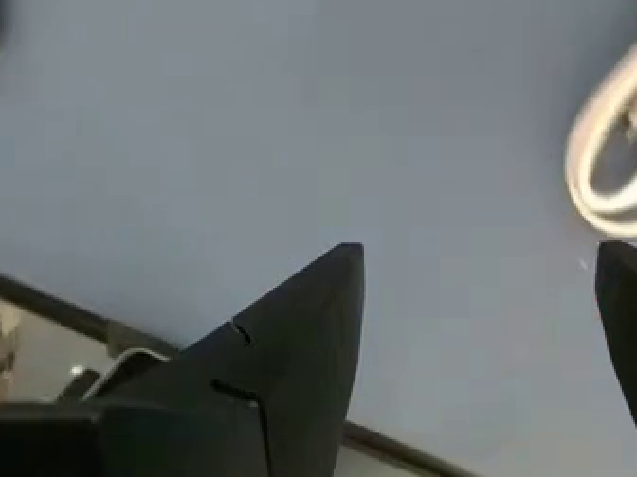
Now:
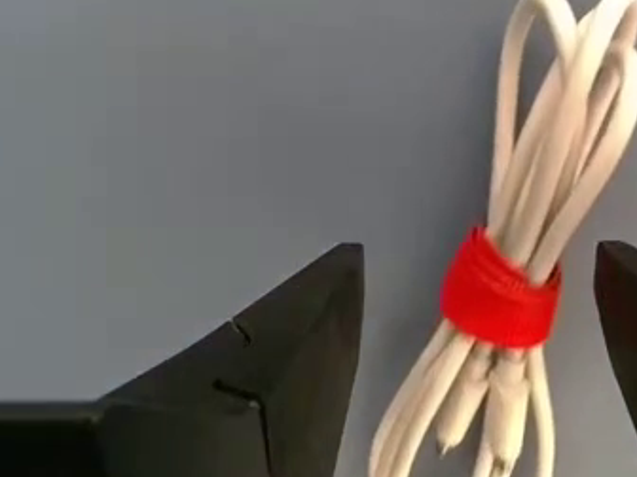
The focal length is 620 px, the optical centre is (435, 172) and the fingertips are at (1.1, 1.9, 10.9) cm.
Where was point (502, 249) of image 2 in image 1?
out of view
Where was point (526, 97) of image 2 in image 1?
out of view
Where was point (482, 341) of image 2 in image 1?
out of view
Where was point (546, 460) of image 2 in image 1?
out of view
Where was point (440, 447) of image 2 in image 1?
[627, 128]
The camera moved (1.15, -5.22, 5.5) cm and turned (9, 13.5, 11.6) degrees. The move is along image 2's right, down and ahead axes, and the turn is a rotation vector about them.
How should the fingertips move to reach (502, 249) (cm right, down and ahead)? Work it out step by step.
Match in image 1: out of view, so can't triangulate
Depth by eye ≈ 10.8 cm
Right of the camera = (x - centre x) * depth / focal length = (502 - 435) * 10.8 / 620 = 1.2 cm
Down from the camera = (y - centre y) * depth / focal length = (249 - 172) * 10.8 / 620 = 1.3 cm
Offset = (right, down, depth) - fingertips = (1.2, 1.3, 10.8) - (1.1, 1.9, 10.9) = (0.1, -0.6, -0.1) cm
If I closed now, would that point be between the fingertips? yes
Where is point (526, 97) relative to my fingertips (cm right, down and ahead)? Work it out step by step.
Match in image 1: out of view, so can't triangulate
Depth by eye ≈ 11.7 cm
Right of the camera = (x - centre x) * depth / focal length = (526 - 435) * 11.7 / 620 = 1.7 cm
Down from the camera = (y - centre y) * depth / focal length = (97 - 172) * 11.7 / 620 = -1.4 cm
Offset = (right, down, depth) - fingertips = (1.7, -1.4, 11.7) - (1.1, 1.9, 10.9) = (0.6, -3.3, 0.8) cm
If I closed now, would that point be between the fingertips? no
